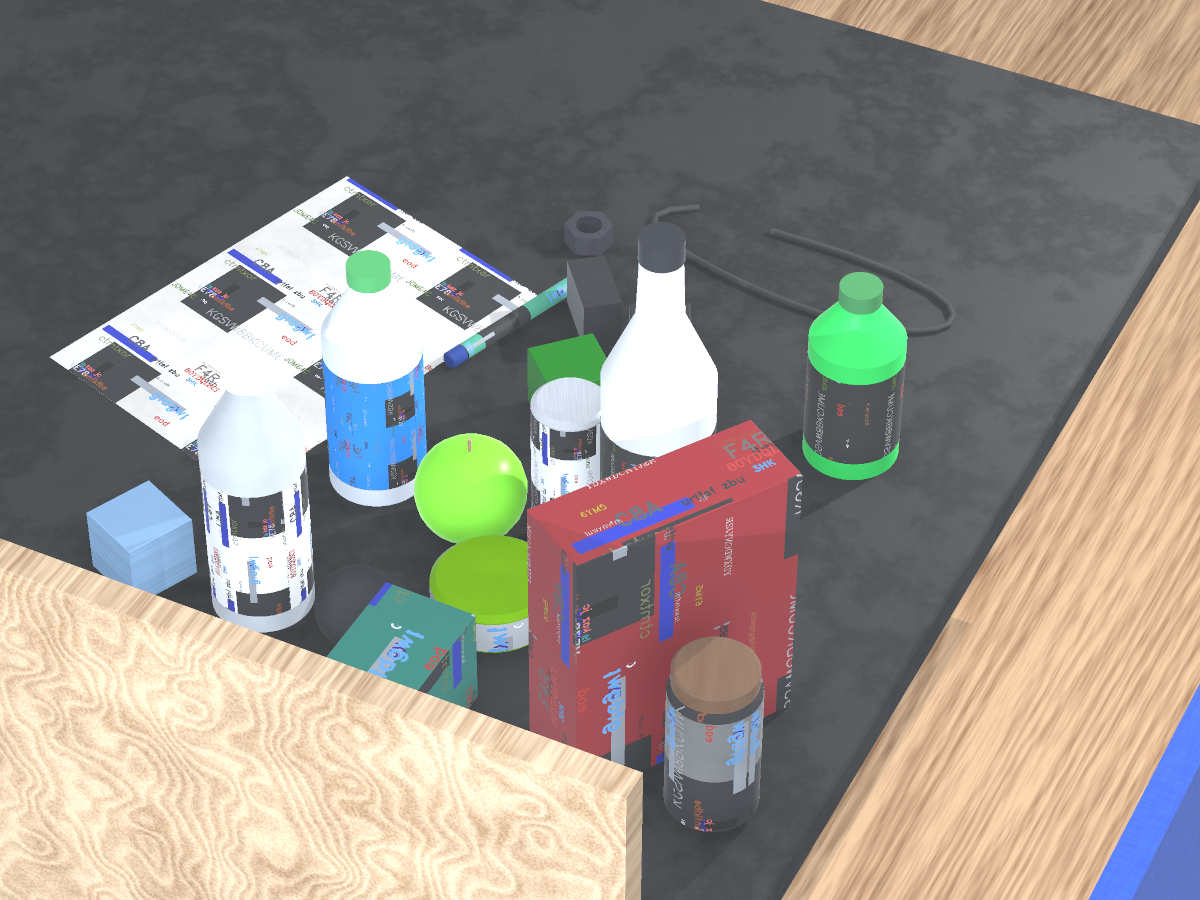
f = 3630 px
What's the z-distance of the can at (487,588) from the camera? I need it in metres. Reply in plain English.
2.41 m from the camera.
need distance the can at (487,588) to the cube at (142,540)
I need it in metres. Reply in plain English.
~0.23 m
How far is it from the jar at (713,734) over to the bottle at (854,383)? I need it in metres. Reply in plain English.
Looks like 0.35 m.
